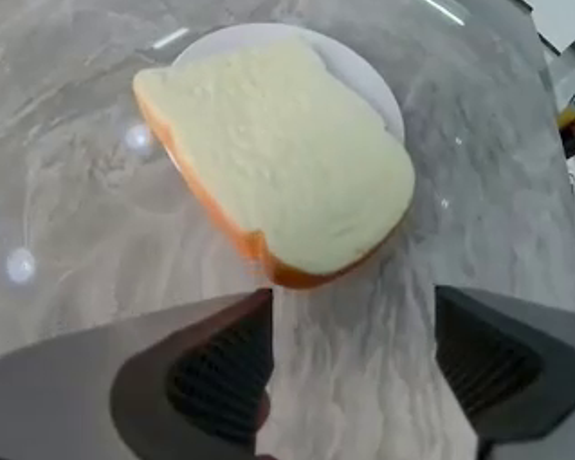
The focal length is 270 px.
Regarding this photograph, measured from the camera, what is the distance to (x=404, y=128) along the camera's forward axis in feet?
0.57

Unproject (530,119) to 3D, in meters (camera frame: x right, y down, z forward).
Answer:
(0.284, -0.117, 0.220)

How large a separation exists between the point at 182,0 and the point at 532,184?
0.35 m

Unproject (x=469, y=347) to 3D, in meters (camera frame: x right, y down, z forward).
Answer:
(0.049, 0.037, 0.068)

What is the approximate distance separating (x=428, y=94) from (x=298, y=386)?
0.756 feet

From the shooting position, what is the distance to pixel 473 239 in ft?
0.52

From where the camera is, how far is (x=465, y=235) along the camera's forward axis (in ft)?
0.52

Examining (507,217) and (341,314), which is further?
(507,217)

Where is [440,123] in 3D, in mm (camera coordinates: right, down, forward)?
(123, -83, 185)

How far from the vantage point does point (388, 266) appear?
0.14 meters

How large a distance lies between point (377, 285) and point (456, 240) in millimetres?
66

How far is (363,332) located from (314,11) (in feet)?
0.85

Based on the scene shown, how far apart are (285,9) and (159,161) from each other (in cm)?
17.4

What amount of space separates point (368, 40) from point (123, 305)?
0.26m

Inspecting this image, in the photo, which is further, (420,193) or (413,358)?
(420,193)

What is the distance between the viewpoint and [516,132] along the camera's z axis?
0.20 m

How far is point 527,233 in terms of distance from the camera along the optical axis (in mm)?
168

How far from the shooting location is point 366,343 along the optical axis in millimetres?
133

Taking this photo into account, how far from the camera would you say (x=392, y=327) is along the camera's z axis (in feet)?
0.45

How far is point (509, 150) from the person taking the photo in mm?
193
